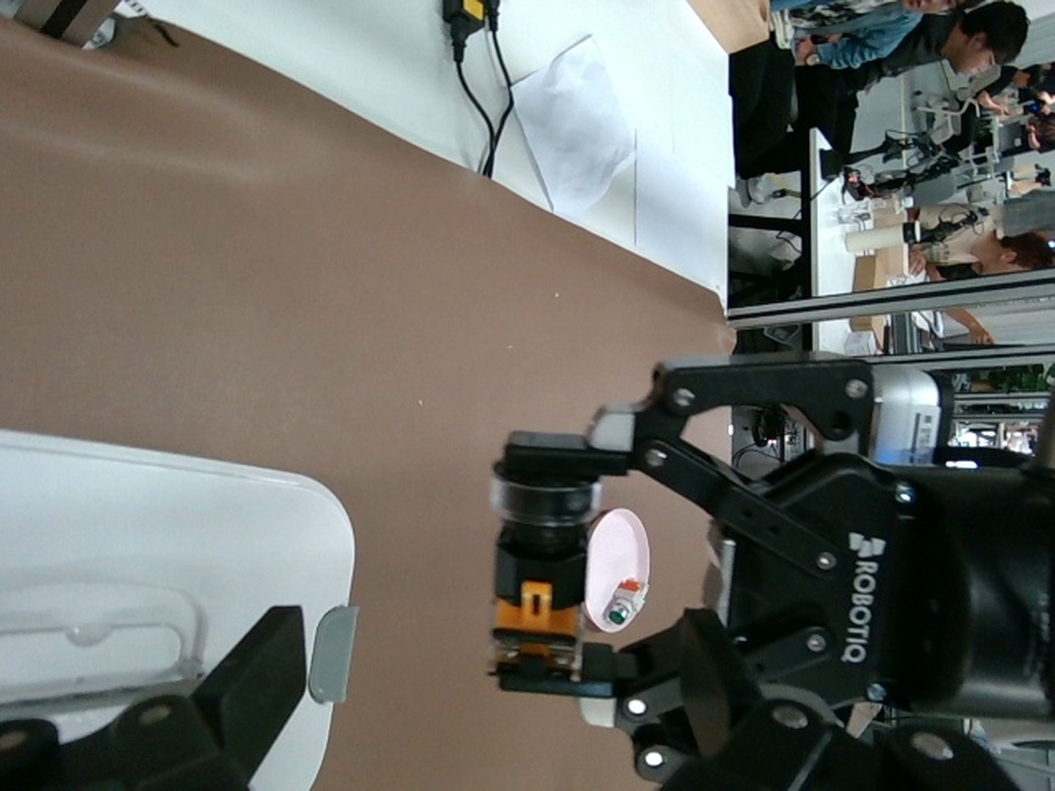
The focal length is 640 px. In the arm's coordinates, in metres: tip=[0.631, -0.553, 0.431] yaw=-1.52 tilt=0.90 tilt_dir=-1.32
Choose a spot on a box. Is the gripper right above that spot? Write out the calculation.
Box: pixel (165, 542)
Spot straight below the gripper: (117, 548)
Gap right in the image ≈ 0.023 m
Gap up in the image ≈ 0.000 m
Image right, in the arm's axes = (cos(yaw), sin(yaw)) = (cos(-1.52), sin(-1.52)) = (0.051, -0.999)
Image up, in the arm's axes = (-sin(yaw), cos(yaw)) = (0.999, 0.051)
Move = gap right × image right + gap up × image up = 0.023 × (0.051, -0.999) + 0.000 × (0.999, 0.051) = (0.001, -0.023) m
Goal = tip + move = (0.631, -0.553) + (0.001, -0.023) = (0.632, -0.576) m
Length of the move = √(0.001² + (-0.023)²) = 0.023 m
Lined up (within 0.02 m)? 0.023 ≥ 0.02, so no
